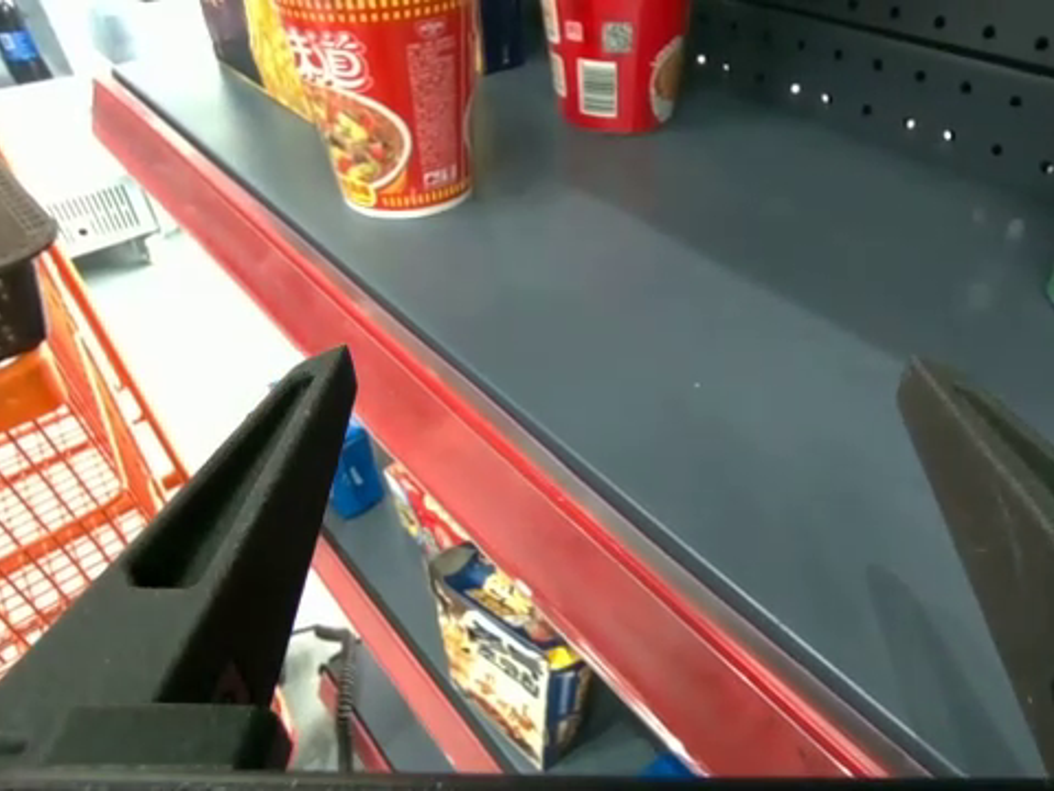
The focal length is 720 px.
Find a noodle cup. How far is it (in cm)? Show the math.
Location: (615, 40)
Edges: (552, 67), (684, 67)
Apparent size = 684 − 552 = 132 px
Physical size ≈ 7.9 cm
Depth = focal length × physical size / apparent size = 720 × 7.9 / 132 = 43.1 cm
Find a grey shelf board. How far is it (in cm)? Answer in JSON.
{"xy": [684, 284], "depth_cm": 32.1}
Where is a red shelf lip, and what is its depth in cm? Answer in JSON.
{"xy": [743, 712], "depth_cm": 20.4}
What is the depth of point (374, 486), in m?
0.72
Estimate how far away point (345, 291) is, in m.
0.32
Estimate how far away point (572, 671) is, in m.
0.46
